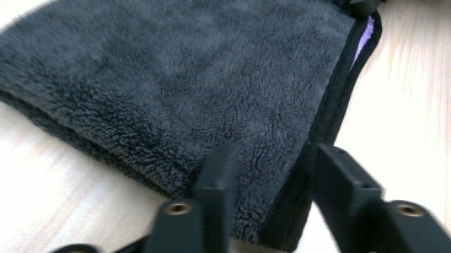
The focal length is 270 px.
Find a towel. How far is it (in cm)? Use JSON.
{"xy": [154, 80], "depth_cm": 13.0}
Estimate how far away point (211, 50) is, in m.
0.149
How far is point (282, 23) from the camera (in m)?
0.172
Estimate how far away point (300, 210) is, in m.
0.101
